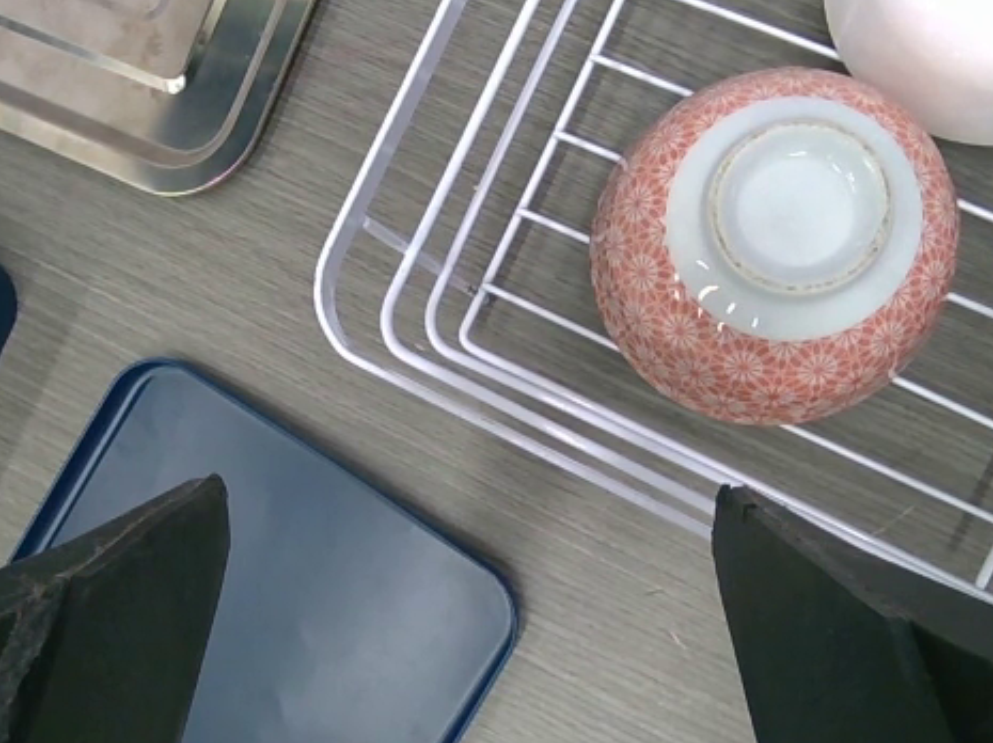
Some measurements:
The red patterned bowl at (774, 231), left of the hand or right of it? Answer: right
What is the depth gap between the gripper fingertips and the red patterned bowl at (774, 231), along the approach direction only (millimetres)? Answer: 100
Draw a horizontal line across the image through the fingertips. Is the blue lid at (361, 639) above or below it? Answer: below
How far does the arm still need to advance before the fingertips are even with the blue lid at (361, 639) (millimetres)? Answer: 53
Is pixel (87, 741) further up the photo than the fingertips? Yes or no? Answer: no
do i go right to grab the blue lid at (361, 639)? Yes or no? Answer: no
